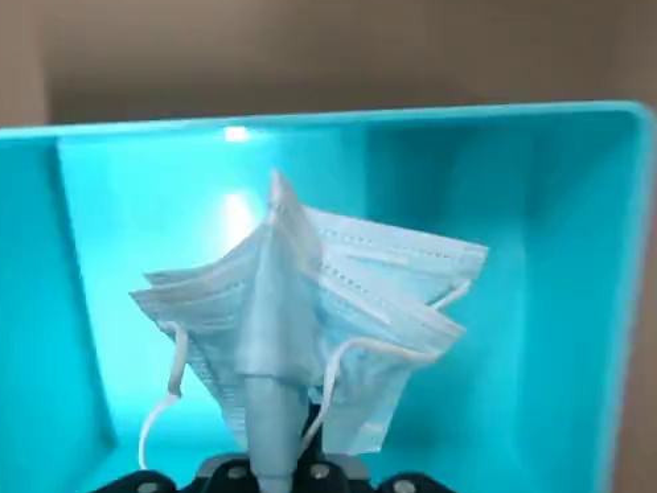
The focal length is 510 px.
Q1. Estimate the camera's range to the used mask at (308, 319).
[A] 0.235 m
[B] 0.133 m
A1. [B] 0.133 m

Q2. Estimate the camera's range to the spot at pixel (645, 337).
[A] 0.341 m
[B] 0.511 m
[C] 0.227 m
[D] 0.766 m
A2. [A] 0.341 m

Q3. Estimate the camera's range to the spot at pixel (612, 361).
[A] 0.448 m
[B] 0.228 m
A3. [B] 0.228 m

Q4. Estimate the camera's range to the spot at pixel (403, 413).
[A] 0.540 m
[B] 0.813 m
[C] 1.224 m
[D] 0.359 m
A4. [D] 0.359 m

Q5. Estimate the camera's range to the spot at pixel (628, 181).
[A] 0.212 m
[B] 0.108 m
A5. [A] 0.212 m

